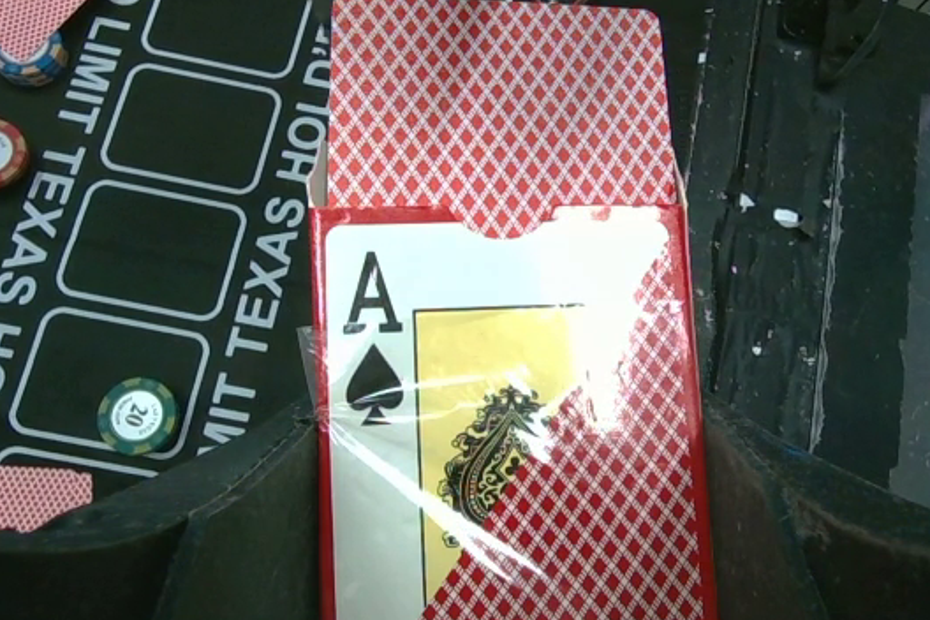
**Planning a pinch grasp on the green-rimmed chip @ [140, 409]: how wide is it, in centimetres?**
A grasp on the green-rimmed chip @ [140, 409] requires a jaw opening of about 4.1 centimetres.

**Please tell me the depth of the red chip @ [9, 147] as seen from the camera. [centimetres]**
Seen from the camera, the red chip @ [9, 147] lies at a depth of 38.4 centimetres.

